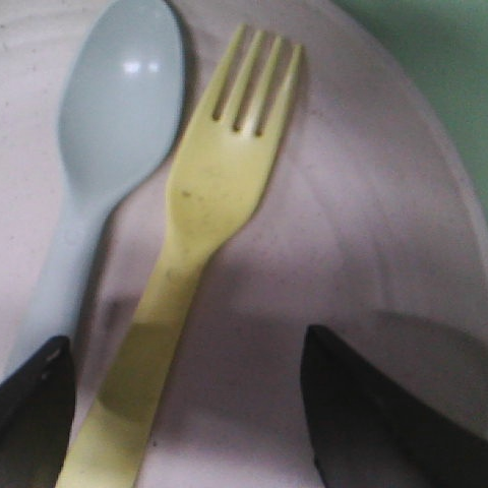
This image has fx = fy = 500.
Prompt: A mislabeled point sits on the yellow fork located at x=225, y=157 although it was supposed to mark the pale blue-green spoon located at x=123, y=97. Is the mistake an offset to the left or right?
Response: Right

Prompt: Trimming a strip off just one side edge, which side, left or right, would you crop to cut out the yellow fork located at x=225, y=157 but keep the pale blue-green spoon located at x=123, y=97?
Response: Right

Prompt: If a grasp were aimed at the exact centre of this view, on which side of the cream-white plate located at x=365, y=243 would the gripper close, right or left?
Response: Left

